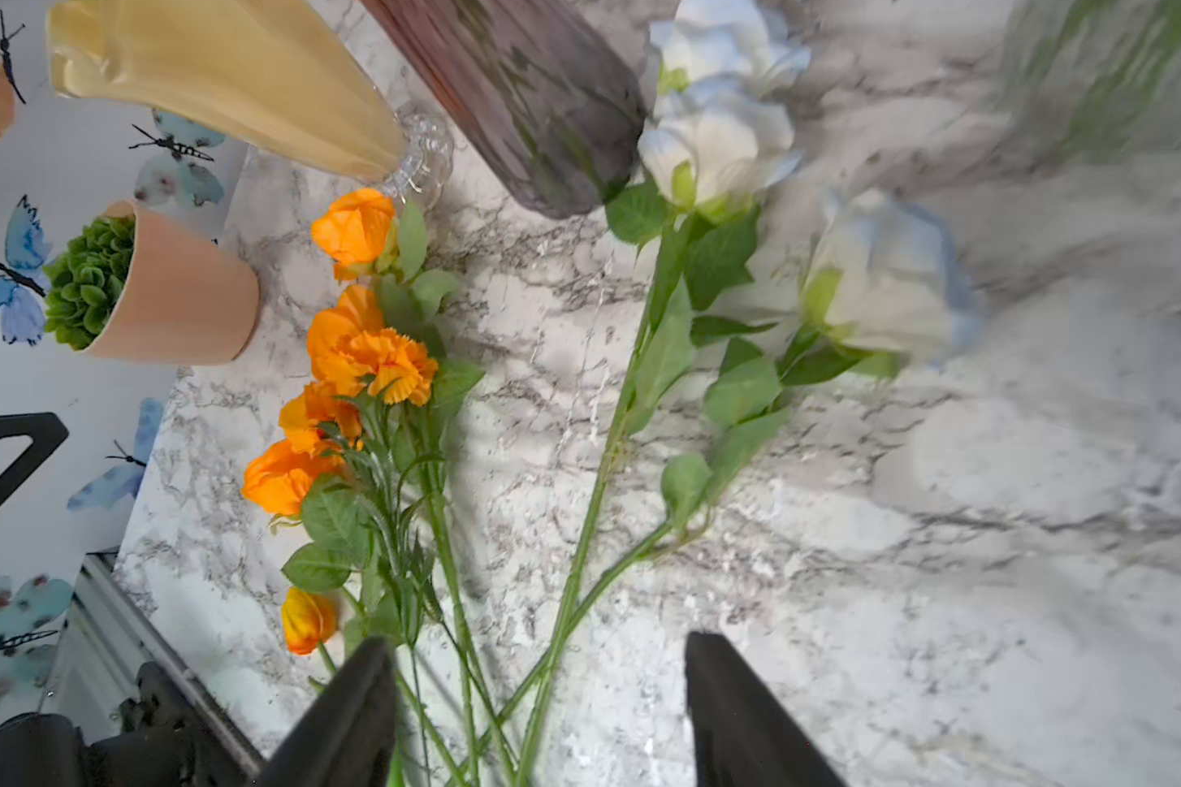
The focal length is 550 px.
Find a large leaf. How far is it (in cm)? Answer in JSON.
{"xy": [666, 359], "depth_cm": 25.7}
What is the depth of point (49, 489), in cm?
61.2
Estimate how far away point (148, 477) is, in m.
0.614
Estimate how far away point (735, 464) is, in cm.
26.6
